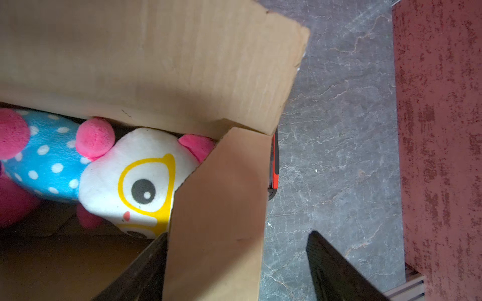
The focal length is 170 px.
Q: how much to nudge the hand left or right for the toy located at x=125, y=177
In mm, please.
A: Left by 95 millimetres.
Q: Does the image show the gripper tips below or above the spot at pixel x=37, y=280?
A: Above.
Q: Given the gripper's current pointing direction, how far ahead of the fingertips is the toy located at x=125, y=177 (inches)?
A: Roughly 2.3 inches.
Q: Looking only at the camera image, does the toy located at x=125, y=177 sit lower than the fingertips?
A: No.
